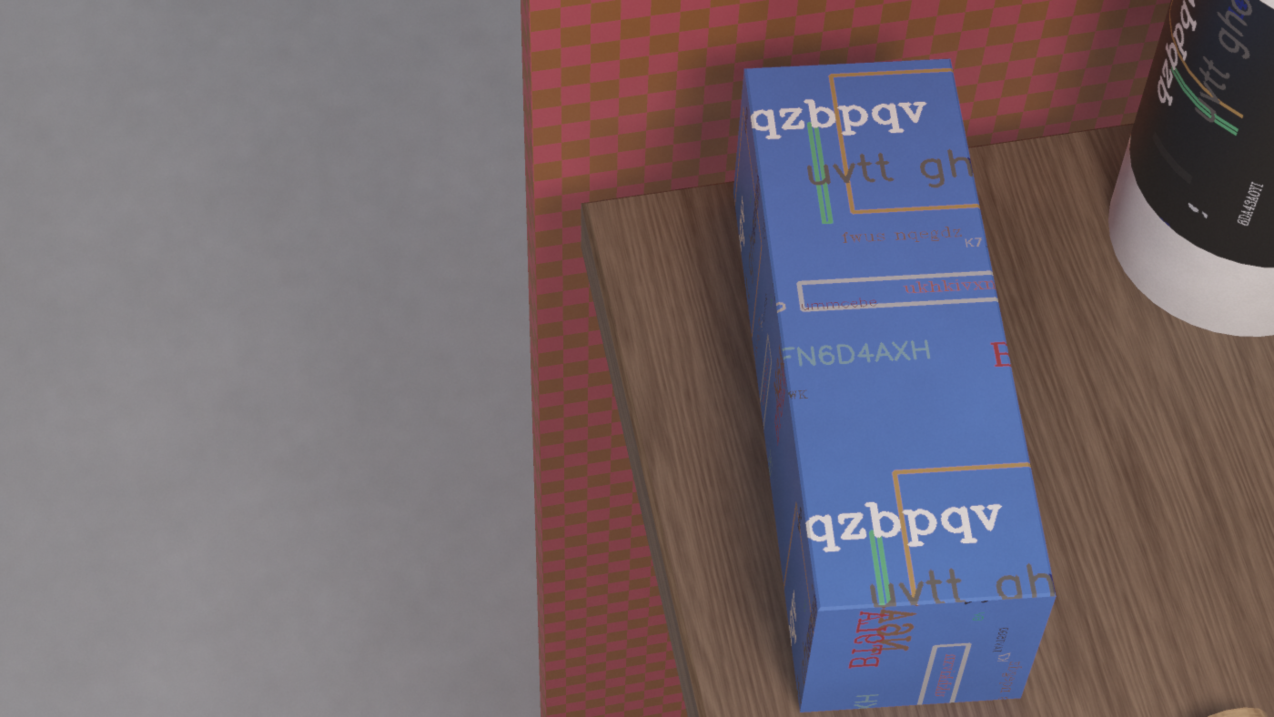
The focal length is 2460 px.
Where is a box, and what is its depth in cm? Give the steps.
Location: (885, 390)
Edge pixels: (852, 64), (934, 703)
Apparent size = √((934 - 852)² + (703 - 64)²) = 644 px
Physical size ≈ 21.1 cm
Depth = focal length × physical size / apparent size = 2460 × 21.1 / 644 = 80.6 cm
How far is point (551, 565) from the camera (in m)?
1.18
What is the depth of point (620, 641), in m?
1.26
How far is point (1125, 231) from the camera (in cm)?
84.2
